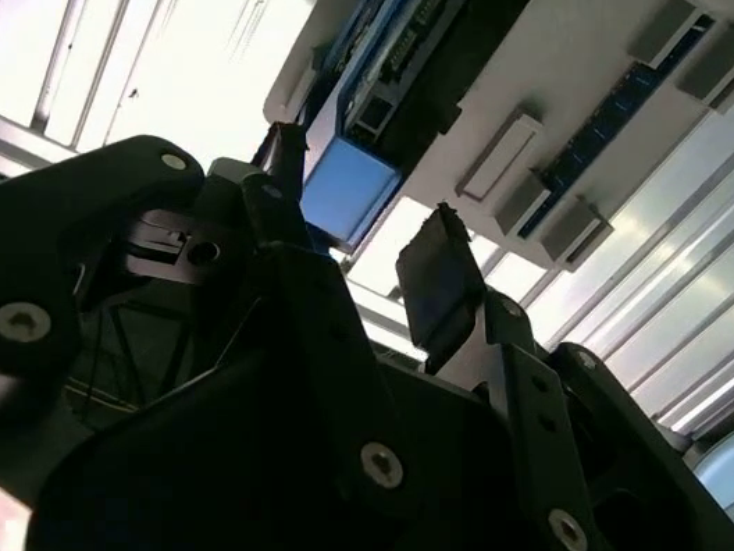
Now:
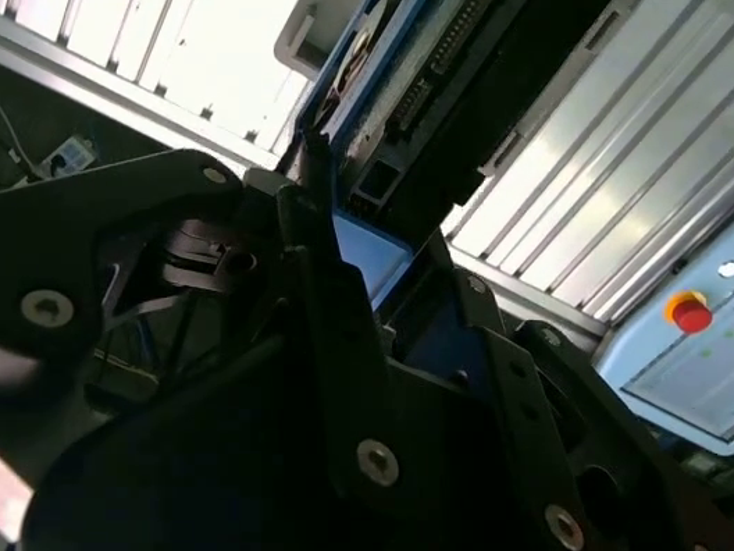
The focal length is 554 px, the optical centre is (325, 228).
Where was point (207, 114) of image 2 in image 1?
hidden
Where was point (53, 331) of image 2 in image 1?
on the gripper
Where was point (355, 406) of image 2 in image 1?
on the gripper
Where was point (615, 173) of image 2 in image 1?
[718, 259]
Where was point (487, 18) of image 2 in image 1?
moved
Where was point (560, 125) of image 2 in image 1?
[652, 200]
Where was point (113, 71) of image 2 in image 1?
[40, 132]
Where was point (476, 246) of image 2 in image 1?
hidden
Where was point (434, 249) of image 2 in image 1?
moved
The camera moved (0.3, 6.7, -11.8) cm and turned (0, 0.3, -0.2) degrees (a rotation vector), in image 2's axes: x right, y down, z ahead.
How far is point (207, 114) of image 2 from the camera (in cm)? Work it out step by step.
In image 1: hidden, so can't triangulate
Depth by eye ≈ 44.9 cm
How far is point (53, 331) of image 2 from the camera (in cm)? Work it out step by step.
In image 1: it moves with the camera, so can't triangulate
Depth by eye ≈ 6.3 cm
